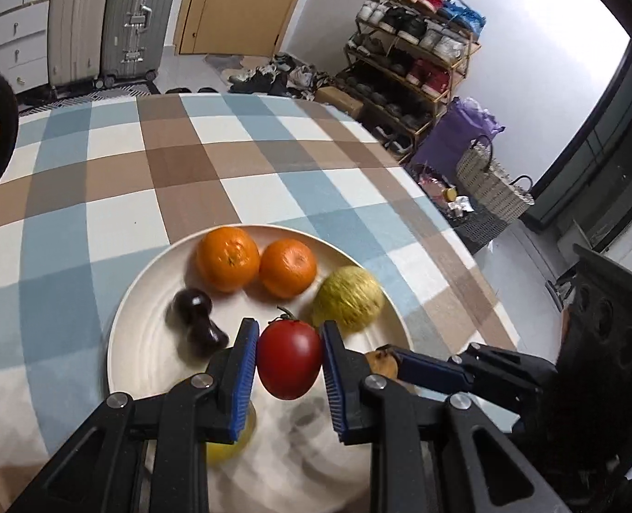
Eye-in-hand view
what's the real distance point (379, 30) to point (394, 420)
In millimetres, please. Return JSON.

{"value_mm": 1898}

Which is farther out, point (394, 420) or point (370, 51)? Return JSON.

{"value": "point (370, 51)"}

Measure how much further back point (286, 493) is relative to point (167, 458). In millimetres, please. Return JSON.

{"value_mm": 95}

Depth comparison between point (364, 398) and point (379, 30): which is farther? Return JSON.

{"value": "point (379, 30)"}

Tell me how far into the scene point (369, 463) sits, measured from the camera. In millimetres, please. Return JSON.

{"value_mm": 176}

